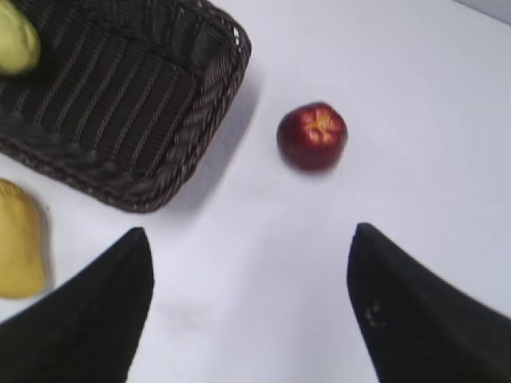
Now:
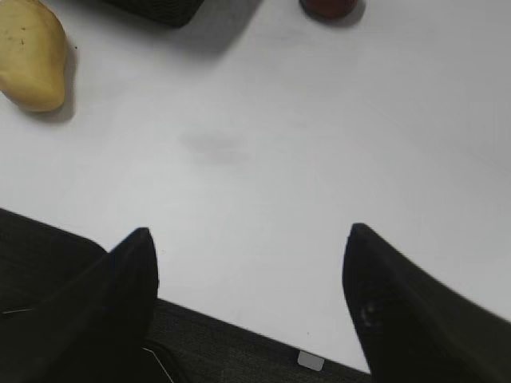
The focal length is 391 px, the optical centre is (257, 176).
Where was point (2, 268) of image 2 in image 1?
out of view
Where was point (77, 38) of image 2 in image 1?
[47, 196]
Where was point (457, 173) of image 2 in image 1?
hidden
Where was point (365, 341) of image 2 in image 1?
on the gripper
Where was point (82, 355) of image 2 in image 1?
on the gripper
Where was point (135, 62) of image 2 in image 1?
[110, 225]
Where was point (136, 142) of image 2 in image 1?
hidden
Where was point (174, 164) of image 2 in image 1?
[154, 337]
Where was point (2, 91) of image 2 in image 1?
out of view
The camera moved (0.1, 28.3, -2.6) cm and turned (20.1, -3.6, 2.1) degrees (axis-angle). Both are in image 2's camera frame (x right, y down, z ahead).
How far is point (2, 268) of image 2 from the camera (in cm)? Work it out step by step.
Match in image 1: out of view, so can't triangulate
Depth by eye ≈ 105.8 cm
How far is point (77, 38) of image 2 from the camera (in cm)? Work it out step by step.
Match in image 1: (47, 196)
Lens distortion: small
Without the rotation = (47, 196) rotated by (-20.1, 3.6, -2.1) degrees = (65, 347)
Shift in y = 347 − 38 = 309 px
Pixels from centre = 347 − 176 = 171 px
Depth = (focal length × move down − pixels from centre × move ahead) ÷ shift = (391 × 28.3 − 171 × (-2.6)) ÷ 309 = (11065.3 − (-444.6)) ÷ 309 = 11509.9 ÷ 309 = 37.2 cm
